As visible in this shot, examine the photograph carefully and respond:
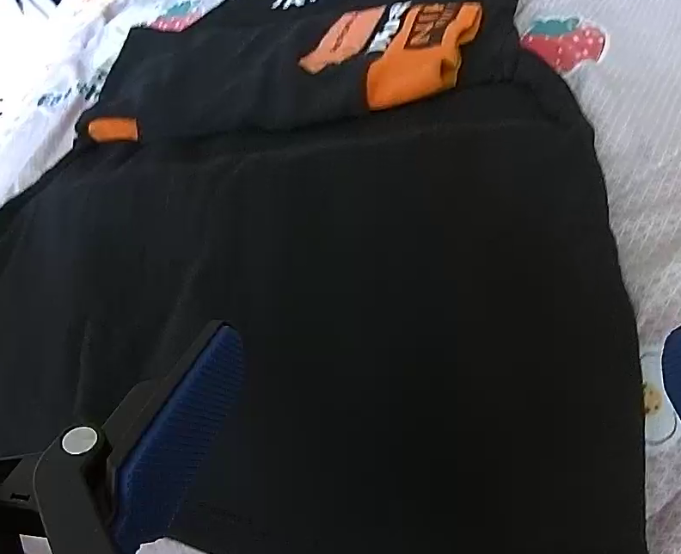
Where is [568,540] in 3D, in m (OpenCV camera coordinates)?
(0.063, 0.083, 0.136)

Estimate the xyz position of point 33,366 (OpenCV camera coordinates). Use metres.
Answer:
(-0.175, 0.057, 0.260)

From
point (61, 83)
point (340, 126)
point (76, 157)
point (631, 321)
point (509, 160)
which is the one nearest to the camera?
point (631, 321)

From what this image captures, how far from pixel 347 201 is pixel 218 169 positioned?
0.089 metres

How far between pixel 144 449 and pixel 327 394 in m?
0.115

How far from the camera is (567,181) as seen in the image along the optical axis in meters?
0.191

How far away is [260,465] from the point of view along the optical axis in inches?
7.47

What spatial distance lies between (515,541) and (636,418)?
5.4 centimetres

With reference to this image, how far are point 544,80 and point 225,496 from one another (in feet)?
0.808

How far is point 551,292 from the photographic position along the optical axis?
171 mm

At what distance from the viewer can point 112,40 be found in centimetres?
56.1

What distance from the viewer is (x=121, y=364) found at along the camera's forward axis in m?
0.237

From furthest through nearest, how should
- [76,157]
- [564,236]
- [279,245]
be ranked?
[76,157] > [279,245] > [564,236]

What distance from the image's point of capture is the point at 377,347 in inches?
7.54

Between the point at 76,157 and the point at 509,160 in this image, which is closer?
the point at 509,160

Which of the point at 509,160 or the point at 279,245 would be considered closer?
the point at 509,160

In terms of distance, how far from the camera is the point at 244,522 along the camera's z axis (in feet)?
0.608

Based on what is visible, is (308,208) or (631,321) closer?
(631,321)

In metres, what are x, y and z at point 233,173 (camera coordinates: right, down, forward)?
(-0.058, -0.053, 0.276)

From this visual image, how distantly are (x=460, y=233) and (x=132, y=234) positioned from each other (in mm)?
184

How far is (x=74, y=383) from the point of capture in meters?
0.241

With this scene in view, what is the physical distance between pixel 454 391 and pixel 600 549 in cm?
7.1

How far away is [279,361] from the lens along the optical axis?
206 mm
